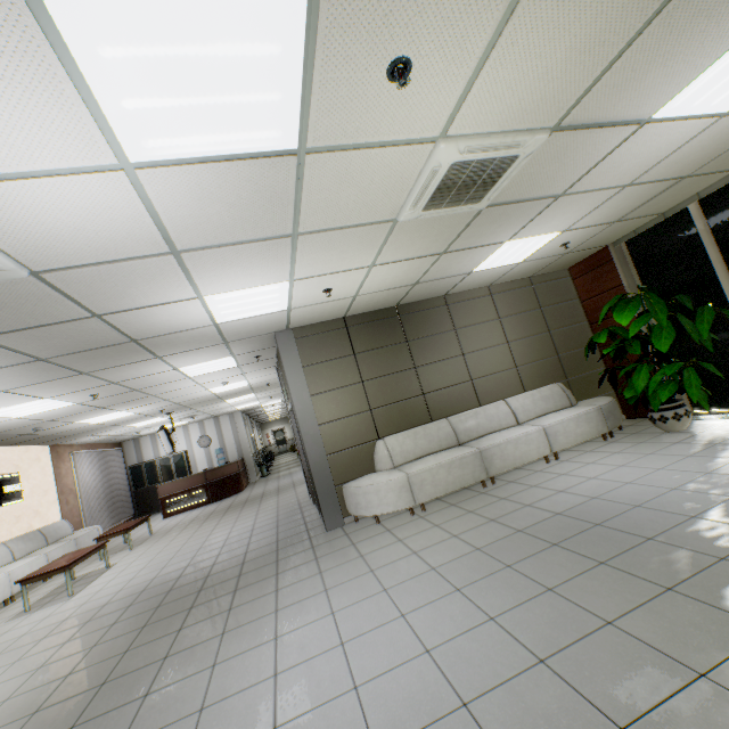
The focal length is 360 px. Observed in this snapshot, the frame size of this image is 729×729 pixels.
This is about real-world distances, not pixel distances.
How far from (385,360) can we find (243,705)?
4.79 m

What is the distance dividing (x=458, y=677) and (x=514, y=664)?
0.33m

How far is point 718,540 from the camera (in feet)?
8.67

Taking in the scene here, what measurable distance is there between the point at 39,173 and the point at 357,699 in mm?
3451

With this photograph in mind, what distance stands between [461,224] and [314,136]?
2.33 meters

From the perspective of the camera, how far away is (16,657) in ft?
14.1

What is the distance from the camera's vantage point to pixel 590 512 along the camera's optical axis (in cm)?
369

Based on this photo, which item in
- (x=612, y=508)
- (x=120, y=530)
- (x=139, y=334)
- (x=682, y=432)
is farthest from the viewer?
(x=120, y=530)

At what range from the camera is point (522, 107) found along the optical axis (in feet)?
8.21

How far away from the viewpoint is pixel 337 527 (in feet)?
18.7

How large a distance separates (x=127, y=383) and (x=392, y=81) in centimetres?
662

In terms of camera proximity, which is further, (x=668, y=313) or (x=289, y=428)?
(x=289, y=428)

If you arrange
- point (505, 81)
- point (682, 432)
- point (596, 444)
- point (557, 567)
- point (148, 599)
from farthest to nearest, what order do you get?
point (596, 444), point (682, 432), point (148, 599), point (557, 567), point (505, 81)

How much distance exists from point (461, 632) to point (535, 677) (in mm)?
594

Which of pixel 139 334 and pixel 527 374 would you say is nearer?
pixel 139 334

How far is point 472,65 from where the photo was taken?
2051 mm

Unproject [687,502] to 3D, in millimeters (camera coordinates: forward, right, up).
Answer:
(3305, 2928, -1255)

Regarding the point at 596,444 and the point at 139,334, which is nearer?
the point at 139,334

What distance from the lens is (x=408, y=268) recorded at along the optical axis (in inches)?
194

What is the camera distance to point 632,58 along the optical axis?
235cm

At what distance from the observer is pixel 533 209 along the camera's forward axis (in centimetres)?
421

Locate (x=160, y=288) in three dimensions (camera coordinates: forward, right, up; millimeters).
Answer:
(3521, -1975, 732)

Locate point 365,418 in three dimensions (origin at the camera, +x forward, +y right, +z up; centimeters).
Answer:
(614, 1, -91)
